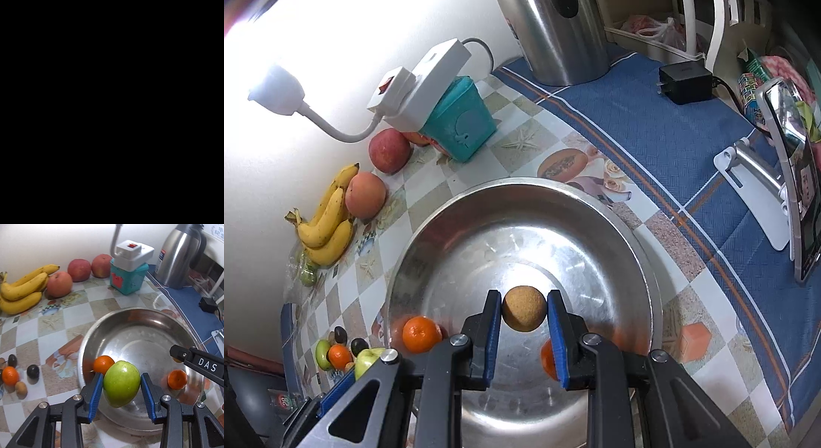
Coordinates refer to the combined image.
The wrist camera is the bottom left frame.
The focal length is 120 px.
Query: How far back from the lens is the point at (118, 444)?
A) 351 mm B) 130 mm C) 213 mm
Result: B)
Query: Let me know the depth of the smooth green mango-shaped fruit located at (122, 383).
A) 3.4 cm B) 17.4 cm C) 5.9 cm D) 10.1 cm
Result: D)
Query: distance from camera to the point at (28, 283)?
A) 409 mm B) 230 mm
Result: B)
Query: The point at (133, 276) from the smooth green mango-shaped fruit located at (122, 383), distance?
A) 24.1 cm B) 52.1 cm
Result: A)
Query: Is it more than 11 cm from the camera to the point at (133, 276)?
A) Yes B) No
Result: A)
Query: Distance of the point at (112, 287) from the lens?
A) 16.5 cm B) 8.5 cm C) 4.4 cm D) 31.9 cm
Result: D)
